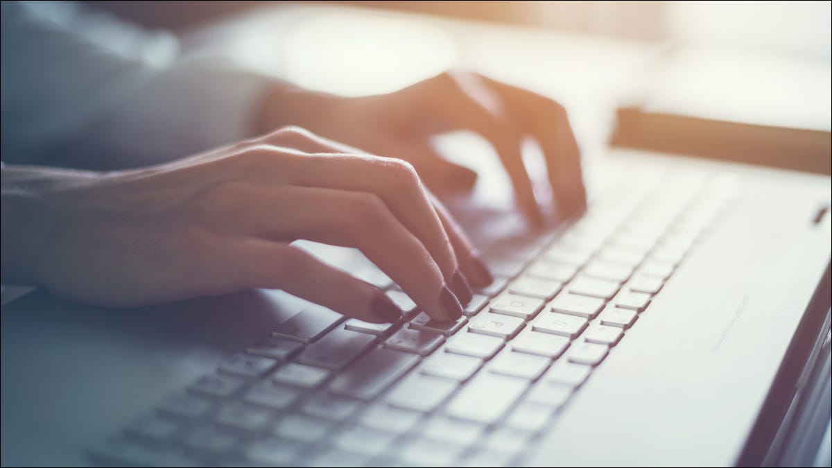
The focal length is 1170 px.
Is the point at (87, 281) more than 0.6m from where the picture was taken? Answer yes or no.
No.

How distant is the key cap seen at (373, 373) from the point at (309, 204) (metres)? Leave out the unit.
0.083

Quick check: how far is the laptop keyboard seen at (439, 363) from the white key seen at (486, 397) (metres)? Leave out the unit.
0.030

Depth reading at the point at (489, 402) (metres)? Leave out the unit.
0.363

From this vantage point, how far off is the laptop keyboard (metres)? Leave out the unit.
0.393

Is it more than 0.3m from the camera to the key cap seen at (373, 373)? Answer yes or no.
Yes.

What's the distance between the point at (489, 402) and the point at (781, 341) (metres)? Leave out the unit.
0.113

